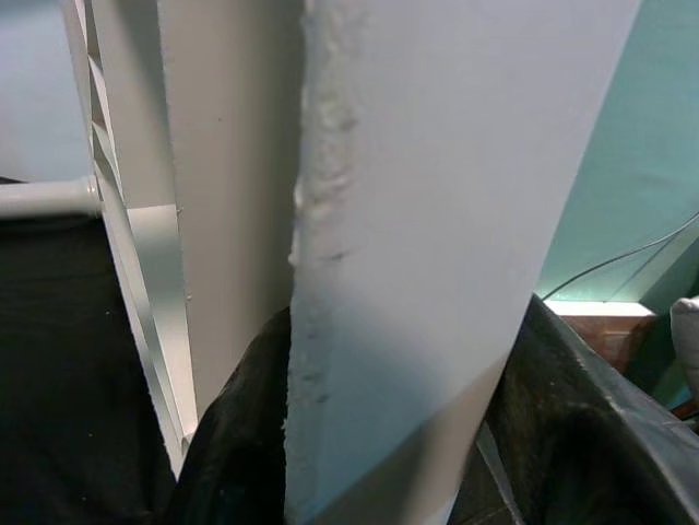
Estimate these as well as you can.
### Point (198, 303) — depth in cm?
That's 10.0cm.

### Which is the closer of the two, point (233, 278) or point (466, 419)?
Point (466, 419).

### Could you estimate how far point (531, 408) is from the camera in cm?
I'd estimate 6.2cm.

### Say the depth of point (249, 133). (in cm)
That's 7.9cm.

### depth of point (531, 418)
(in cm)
About 6.2cm from the camera.

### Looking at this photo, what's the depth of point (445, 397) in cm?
The depth is 6.4cm.

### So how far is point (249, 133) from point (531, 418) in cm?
It comes to 6.5cm.

